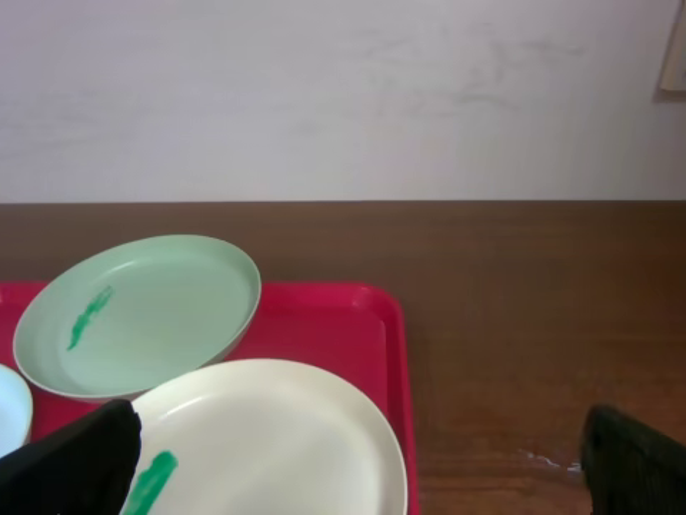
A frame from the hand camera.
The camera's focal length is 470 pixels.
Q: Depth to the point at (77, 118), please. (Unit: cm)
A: Roughly 59.5 centimeters from the viewpoint.
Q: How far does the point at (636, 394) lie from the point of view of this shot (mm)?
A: The camera is 313 millimeters from the point at (636, 394).
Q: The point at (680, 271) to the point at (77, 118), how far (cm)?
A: Approximately 71.5 centimeters.
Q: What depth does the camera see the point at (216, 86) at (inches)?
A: Around 22.3 inches.
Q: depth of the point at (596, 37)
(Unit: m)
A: The depth is 0.512 meters.
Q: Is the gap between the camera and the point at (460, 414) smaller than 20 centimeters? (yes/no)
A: no
